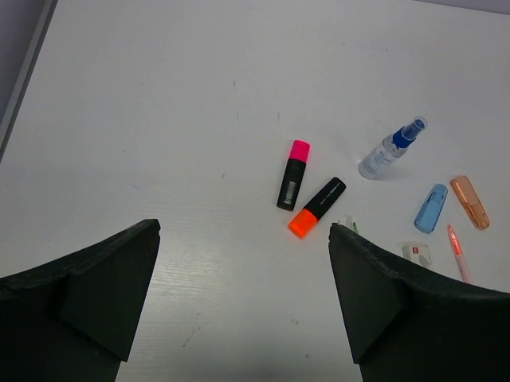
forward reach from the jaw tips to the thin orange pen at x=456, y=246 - 0.146 m
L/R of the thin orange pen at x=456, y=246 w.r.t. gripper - right
